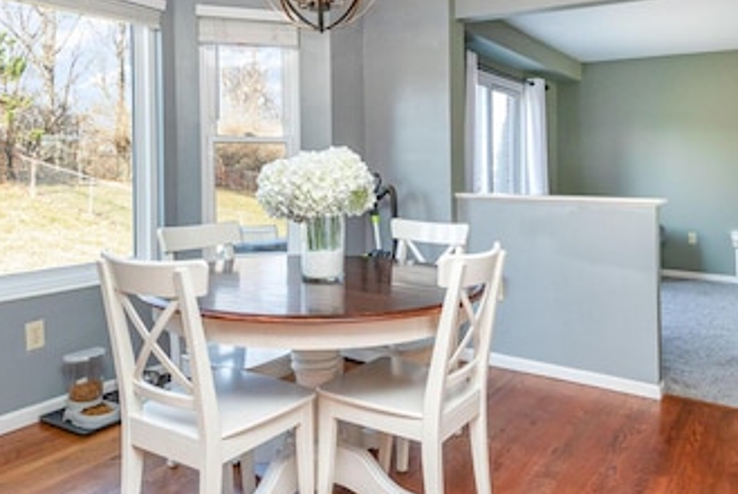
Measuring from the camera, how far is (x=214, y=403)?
1.82m

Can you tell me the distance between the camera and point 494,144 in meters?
5.76

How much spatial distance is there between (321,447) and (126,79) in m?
2.20

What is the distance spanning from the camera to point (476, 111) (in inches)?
202

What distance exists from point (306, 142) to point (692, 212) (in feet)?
15.0

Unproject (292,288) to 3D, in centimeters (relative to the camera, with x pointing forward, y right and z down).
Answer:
(226, -26, 13)

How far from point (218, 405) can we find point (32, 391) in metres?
1.48

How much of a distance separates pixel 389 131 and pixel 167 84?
1339mm

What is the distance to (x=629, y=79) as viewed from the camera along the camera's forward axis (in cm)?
657

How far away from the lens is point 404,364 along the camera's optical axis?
2.38m

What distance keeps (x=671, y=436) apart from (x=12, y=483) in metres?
2.68

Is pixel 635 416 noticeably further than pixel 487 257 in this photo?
Yes

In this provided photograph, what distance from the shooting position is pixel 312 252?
7.58ft

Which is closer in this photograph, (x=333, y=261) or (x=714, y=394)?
(x=333, y=261)

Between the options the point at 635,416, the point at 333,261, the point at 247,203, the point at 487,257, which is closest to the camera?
the point at 487,257

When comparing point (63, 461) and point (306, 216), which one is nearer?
point (306, 216)

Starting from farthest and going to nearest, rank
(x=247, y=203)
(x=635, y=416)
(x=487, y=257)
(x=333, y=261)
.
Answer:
(x=247, y=203) → (x=635, y=416) → (x=333, y=261) → (x=487, y=257)

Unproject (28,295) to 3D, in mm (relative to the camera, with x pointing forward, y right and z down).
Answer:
(2974, -1512, 190)

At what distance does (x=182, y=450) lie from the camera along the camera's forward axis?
1889 mm

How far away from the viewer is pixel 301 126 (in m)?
3.79

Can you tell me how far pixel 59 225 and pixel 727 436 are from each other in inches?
127

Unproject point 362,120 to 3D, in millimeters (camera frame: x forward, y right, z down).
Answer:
(4018, -37, -832)

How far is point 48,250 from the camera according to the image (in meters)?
3.12
